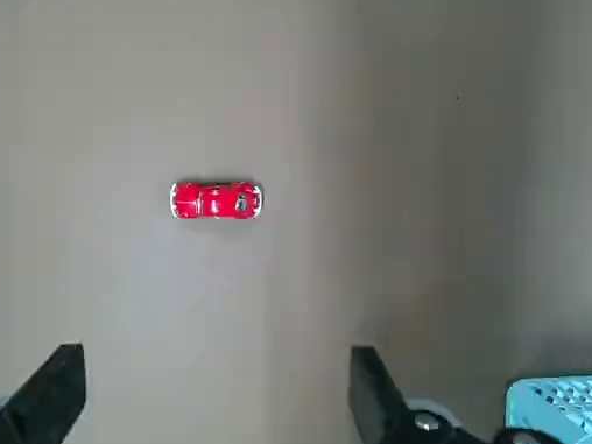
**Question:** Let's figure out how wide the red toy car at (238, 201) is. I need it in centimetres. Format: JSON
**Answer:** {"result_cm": 4.3}

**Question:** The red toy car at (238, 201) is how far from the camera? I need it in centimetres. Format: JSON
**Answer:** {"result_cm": 56.9}

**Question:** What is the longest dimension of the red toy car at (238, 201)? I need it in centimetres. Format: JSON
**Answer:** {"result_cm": 11.9}

